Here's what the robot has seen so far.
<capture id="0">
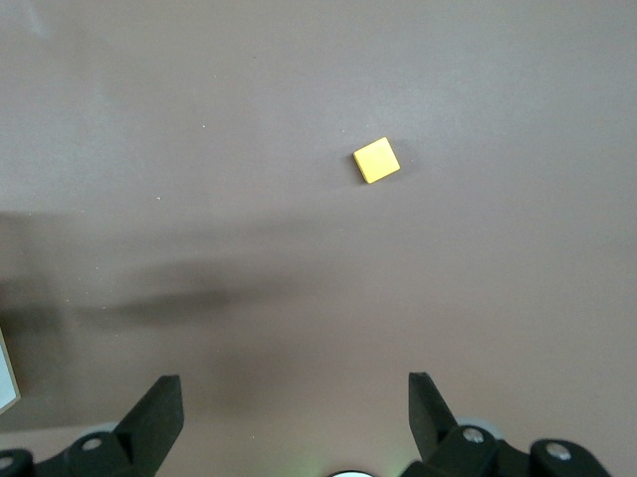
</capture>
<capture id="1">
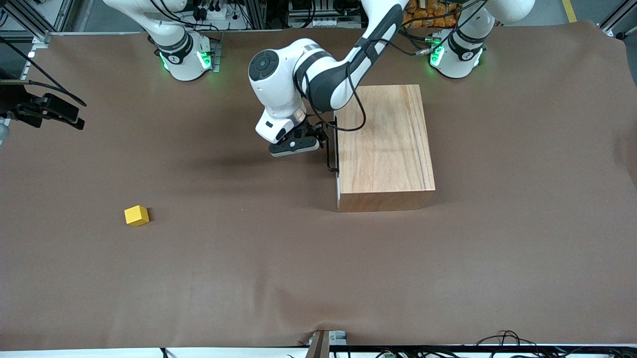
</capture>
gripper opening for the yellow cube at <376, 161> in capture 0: 5.5 centimetres
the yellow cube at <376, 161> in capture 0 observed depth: 55.3 centimetres
